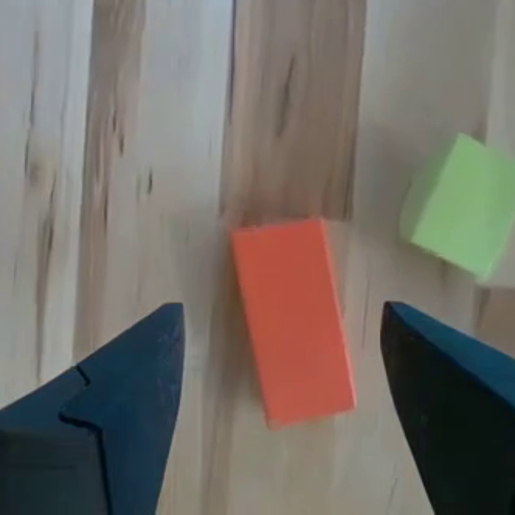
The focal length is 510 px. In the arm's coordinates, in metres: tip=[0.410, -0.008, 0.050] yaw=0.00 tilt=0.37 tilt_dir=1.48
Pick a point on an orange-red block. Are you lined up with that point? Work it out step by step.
Orange-red block: at (284, 269)
Where the gripper would land: (272, 302)
Error right in the picture ≈ 0.003 m
Error up in the picture ≈ 0.009 m
Picture right, in the arm's axes = (cos(yaw), sin(yaw)) = (cos(0.00), sin(0.00)) = (1.000, 0.000)
Picture up, in the arm's axes = (-sin(yaw), cos(yaw)) = (0.000, 1.000)
Move = error right * picture right + error up * picture up = 0.003 * (1.000, 0.000) + 0.009 * (0.000, 1.000) = (0.003, 0.009) m
New position = tip + move = (0.410, -0.008) + (0.003, 0.009) = (0.413, 0.001) m
Length of the move = sqrt(0.003^2 + 0.009^2) = 0.009 m
Lined up (within 0.02 m)? 0.009 < 0.02, so yes
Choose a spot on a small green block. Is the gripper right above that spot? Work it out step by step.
Small green block: at (470, 188)
Where the gripper would land: (272, 302)
Error right in the picture ≈ 0.059 m
Error up in the picture ≈ 0.033 m
Picture right, in the arm's axes = (cos(yaw), sin(yaw)) = (cos(0.00), sin(0.00)) = (1.000, 0.000)
Picture up, in the arm's axes = (-sin(yaw), cos(yaw)) = (0.000, 1.000)
Move = error right * picture right + error up * picture up = 0.059 * (1.000, 0.000) + 0.033 * (0.000, 1.000) = (0.059, 0.033) m
New position = tip + move = (0.410, -0.008) + (0.059, 0.033) = (0.469, 0.025) m
Length of the move = sqrt(0.059^2 + 0.033^2) = 0.068 m
Lined up (within 0.02 m)? 0.068 >= 0.02, so no
